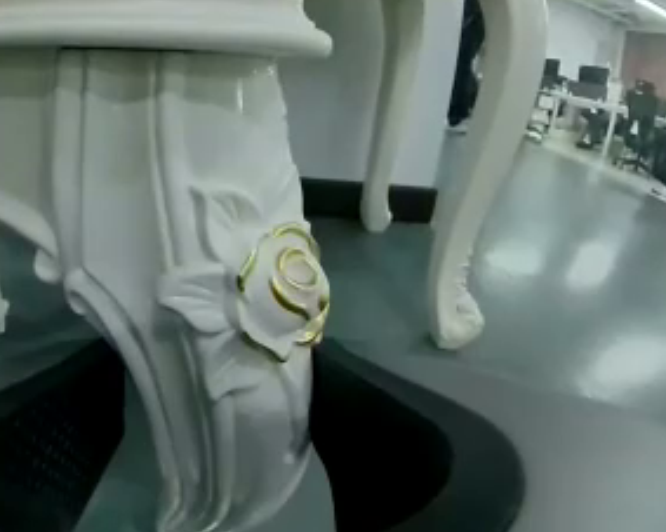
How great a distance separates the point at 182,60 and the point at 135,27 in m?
0.012

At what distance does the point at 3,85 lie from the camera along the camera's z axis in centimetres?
5.1

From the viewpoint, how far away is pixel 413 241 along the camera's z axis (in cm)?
87.6

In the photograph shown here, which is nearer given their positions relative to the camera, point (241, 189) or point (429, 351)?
point (241, 189)

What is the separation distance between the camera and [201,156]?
2.71 inches

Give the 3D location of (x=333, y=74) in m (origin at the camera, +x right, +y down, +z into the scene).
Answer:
(0.017, -0.416, 0.719)

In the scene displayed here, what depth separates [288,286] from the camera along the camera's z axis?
0.081 m

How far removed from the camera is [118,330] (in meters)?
0.073

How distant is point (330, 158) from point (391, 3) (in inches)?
14.70

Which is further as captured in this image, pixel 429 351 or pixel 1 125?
pixel 429 351

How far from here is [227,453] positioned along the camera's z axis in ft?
0.281

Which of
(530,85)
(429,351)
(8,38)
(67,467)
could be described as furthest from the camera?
(429,351)

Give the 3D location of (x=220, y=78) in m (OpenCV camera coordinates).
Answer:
(-0.023, -0.039, 0.065)

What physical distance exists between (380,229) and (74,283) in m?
0.840

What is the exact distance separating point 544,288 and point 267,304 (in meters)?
0.861

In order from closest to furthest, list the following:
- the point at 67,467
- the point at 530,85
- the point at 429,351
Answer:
1. the point at 67,467
2. the point at 530,85
3. the point at 429,351

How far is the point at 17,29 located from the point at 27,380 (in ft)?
0.246

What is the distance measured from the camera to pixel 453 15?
708 mm

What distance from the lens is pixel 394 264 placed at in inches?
30.29

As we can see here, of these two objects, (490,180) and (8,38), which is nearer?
(8,38)

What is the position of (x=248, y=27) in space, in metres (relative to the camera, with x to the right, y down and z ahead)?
(-0.015, -0.046, 0.058)

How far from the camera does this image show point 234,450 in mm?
85
